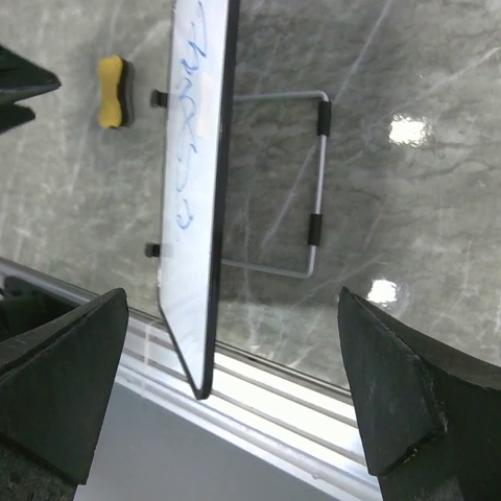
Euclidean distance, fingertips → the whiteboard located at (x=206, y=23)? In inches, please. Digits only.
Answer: 6.9
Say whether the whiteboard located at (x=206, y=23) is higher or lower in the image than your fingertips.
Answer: higher
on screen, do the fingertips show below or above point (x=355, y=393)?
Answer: above
